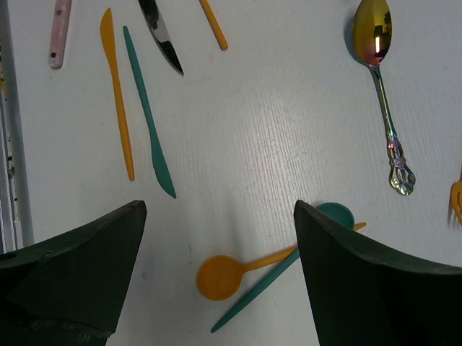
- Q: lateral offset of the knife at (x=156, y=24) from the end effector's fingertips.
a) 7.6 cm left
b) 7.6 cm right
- a
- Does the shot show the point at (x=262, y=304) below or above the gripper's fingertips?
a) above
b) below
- b
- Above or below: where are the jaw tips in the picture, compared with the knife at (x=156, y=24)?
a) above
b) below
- b
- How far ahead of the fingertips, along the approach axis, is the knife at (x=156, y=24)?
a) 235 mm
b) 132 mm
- a
